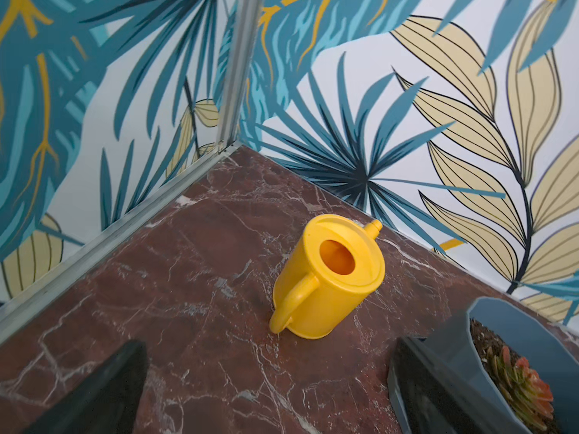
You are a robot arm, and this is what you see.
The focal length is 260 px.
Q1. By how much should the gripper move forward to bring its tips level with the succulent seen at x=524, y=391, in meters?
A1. 0.079 m.

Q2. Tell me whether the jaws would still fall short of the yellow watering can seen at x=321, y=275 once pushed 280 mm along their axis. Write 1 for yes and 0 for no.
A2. 0

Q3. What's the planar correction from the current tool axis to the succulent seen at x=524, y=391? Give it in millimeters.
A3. Right 238 mm / down 170 mm.

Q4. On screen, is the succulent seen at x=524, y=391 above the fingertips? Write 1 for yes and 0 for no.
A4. 0.

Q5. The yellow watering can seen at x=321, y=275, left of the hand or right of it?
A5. Right.

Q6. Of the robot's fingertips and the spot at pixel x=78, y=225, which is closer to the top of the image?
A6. The spot at pixel x=78, y=225.

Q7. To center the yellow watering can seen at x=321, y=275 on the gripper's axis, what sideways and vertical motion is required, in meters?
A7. Right 0.050 m / down 0.087 m.

